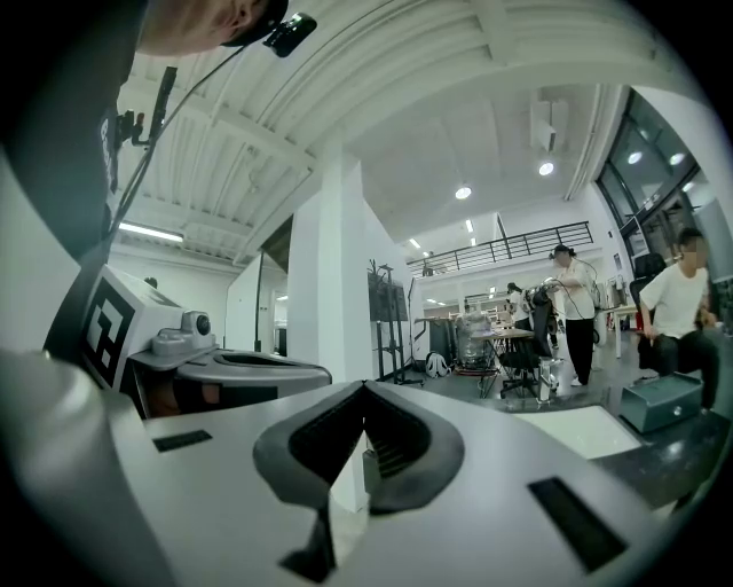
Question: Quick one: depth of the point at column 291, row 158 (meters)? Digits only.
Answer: 1.300

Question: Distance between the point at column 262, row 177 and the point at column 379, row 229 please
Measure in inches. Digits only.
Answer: 85.5

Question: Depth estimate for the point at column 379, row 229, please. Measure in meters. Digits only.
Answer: 3.209

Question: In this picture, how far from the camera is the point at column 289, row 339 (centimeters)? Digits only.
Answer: 159.6

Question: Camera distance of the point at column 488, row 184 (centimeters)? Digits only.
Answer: 462.3

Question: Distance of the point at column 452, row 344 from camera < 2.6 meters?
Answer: no

